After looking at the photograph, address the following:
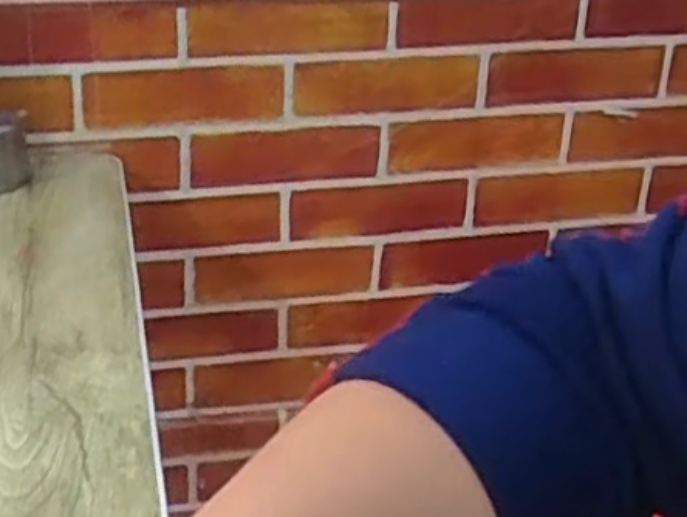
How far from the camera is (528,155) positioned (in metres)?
1.133

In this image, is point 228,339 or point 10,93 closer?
point 10,93

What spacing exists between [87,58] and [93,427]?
501mm

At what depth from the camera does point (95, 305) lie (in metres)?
0.641

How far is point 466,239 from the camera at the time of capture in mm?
1181

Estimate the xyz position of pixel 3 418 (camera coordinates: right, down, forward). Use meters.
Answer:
(-0.188, 0.089, 0.522)

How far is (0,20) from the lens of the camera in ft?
2.869

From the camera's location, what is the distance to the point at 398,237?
3.759ft

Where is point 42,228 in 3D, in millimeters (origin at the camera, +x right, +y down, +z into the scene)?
(-248, -25, 775)

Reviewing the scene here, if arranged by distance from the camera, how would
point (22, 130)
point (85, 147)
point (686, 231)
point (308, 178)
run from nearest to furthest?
point (686, 231) < point (22, 130) < point (85, 147) < point (308, 178)

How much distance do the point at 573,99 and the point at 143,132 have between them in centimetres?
48.4

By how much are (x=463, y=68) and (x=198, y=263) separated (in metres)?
0.362

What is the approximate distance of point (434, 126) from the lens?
1084 mm

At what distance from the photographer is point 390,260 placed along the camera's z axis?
1163 mm

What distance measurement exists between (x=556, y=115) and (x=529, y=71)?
0.067 meters

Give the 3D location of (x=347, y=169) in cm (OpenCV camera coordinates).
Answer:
(0.4, -9.9, 107.5)

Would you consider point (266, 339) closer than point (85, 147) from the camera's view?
No

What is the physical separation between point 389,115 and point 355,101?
0.145 feet

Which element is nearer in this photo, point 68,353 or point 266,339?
point 68,353

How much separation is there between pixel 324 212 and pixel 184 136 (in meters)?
0.189

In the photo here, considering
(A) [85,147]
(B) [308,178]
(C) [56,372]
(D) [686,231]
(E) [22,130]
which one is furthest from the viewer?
(B) [308,178]

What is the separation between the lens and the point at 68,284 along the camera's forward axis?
67.7 cm

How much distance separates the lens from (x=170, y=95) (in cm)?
97.3
